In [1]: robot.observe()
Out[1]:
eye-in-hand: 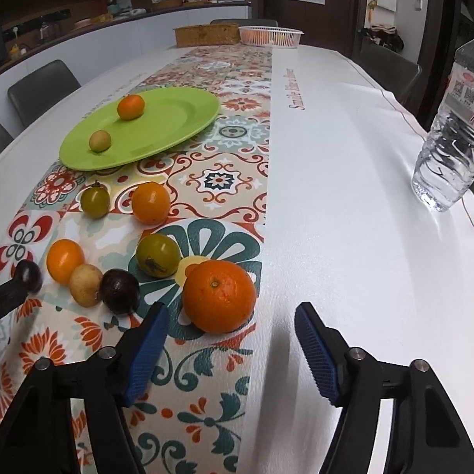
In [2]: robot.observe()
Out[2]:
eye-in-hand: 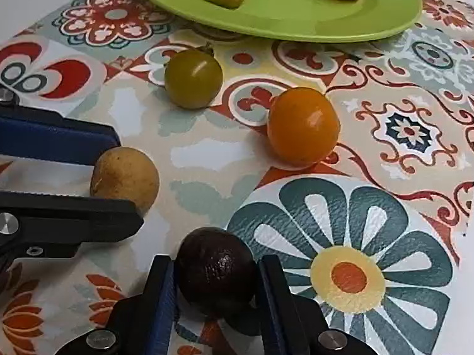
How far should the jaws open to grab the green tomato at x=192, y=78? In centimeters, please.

About 2.7 cm

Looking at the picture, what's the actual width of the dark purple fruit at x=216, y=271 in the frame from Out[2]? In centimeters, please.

About 2.4 cm

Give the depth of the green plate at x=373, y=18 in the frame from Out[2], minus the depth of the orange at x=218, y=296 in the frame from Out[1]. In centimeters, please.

11.1 cm

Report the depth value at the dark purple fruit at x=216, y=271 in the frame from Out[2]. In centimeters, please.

About 10.8 cm

